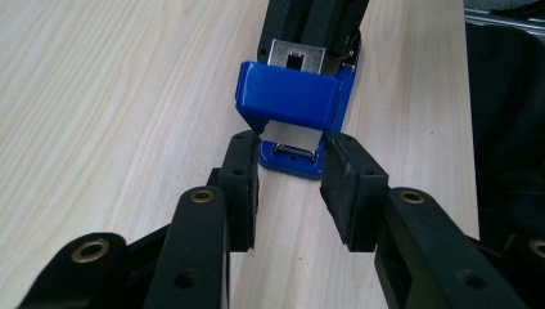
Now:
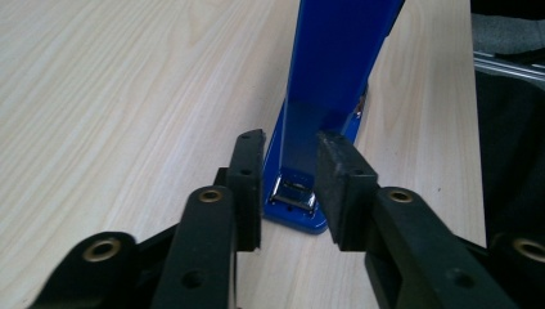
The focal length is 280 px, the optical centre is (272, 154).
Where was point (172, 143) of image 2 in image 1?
[178, 108]
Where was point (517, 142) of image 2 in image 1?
[506, 88]
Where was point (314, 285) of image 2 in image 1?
[320, 224]
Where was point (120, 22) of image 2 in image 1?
out of view
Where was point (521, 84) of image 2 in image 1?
[511, 31]
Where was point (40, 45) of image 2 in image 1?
[36, 23]
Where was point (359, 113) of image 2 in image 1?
[353, 67]
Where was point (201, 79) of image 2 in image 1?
[199, 45]
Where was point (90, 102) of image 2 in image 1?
[94, 75]
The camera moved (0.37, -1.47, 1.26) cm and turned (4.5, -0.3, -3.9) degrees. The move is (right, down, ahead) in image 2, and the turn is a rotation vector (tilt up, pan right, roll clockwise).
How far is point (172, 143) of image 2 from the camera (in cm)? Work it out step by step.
In image 1: (178, 108)
Lens distortion: small
Corrected for the turn = (178, 108) rotated by (-4.5, 0.3, 3.9) degrees = (183, 124)
Disparity in y = 124 - 143 = -19 px
Pixels from centre = 124 - 154 = -30 px
Depth = (focal length * move down - pixels from centre * move ahead) / disparity = (280 * (-1.47) - (-30) * 1.26) / (-19) = (-411.6 - (-37.8)) / (-19) = -373.8 / (-19) = 19.7 cm
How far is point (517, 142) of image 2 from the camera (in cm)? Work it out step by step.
In image 1: (506, 88)
Lens distortion: small
Corrected for the turn = (506, 88) rotated by (-4.5, 0.3, 3.9) degrees = (509, 126)
Disparity in y = 126 - 142 = -16 px
Pixels from centre = 126 - 154 = -28 px
Depth = (focal length * move down - pixels from centre * move ahead) / disparity = (280 * (-1.47) - (-28) * 1.26) / (-16) = (-411.6 - (-35.28)) / (-16) = -376.32 / (-16) = 23.5 cm
